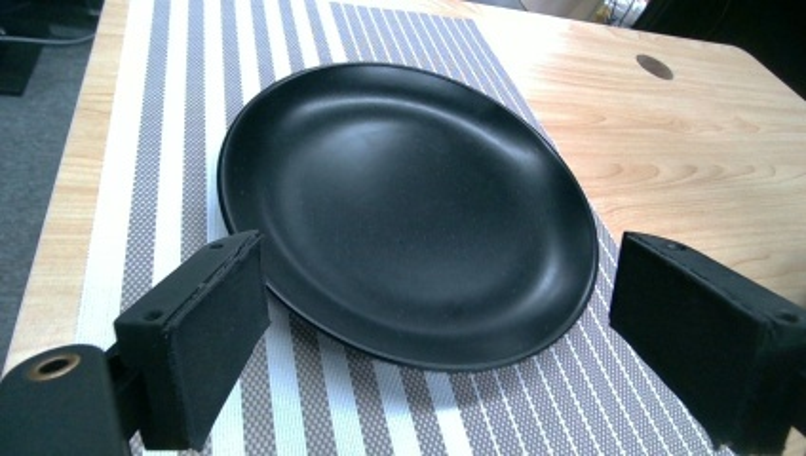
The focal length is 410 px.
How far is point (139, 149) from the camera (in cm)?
22.2
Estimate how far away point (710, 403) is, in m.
0.068
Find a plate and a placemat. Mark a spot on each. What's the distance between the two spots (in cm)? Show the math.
Plate: at (409, 194), depth ≈ 25.0 cm
Placemat: at (324, 401), depth ≈ 17.3 cm
Difference across the image ≈ 10.0 cm
Depth difference = 25.0 - 17.3 = 7.7 cm
Distance = √(difference across the image² + depth difference²) = √(10.0² + 7.7²) = 12.6 cm
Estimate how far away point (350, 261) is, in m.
0.213
